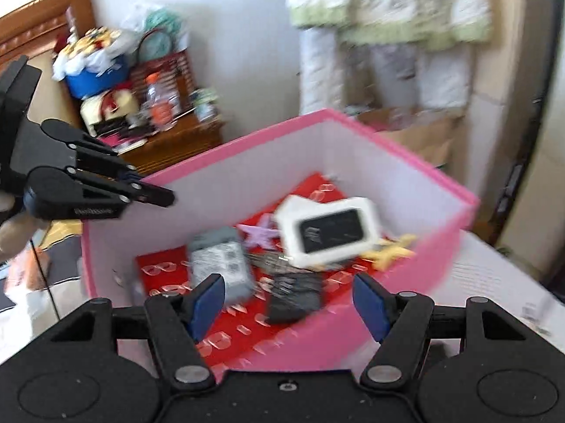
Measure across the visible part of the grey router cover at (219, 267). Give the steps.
True size ~ 6.0 cm
Endpoints: (189, 276), (247, 260)
Apparent size = sqrt((247 - 189)**2 + (276 - 260)**2) = 60 px
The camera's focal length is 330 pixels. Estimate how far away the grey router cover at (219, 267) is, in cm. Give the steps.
Depth = focal length * true size / apparent size = 330 * 6.0 / 60 = 33.0 cm
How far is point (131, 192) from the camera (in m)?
0.250
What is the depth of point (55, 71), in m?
0.742
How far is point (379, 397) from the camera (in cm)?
5.1
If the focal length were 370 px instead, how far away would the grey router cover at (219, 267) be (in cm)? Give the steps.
Depth = focal length * true size / apparent size = 370 * 6.0 / 60 = 37.0 cm
